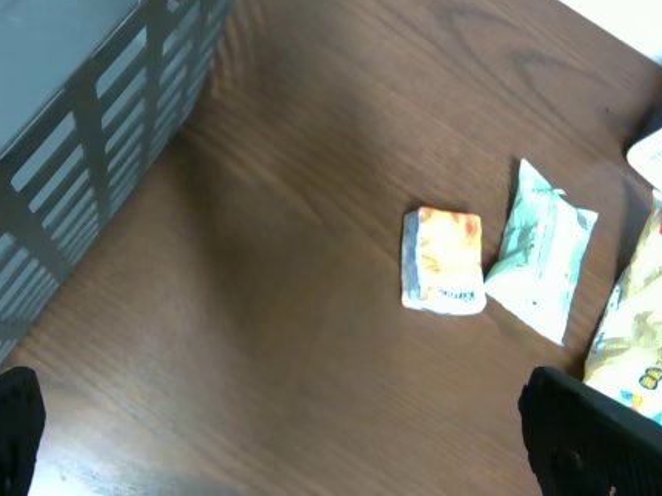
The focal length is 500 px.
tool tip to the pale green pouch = 32.7 cm
